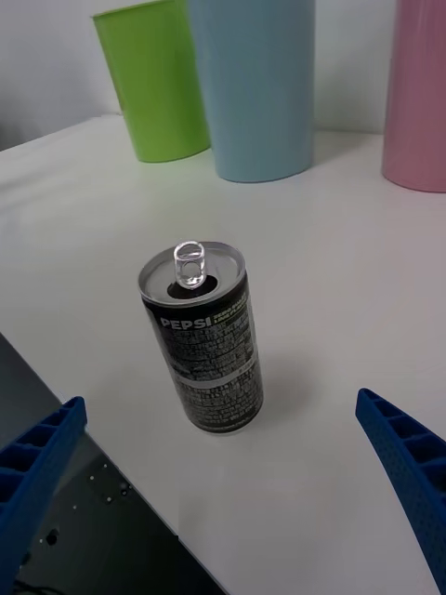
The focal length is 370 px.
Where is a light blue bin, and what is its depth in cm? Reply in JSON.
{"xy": [255, 75], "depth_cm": 42.8}
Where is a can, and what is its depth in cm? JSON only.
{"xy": [200, 310], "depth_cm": 15.8}
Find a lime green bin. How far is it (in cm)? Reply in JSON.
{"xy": [150, 60], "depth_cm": 55.3}
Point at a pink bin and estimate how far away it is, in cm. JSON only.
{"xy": [415, 126], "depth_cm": 38.6}
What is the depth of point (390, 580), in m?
0.15
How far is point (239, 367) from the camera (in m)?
0.19
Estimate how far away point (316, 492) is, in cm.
18.5
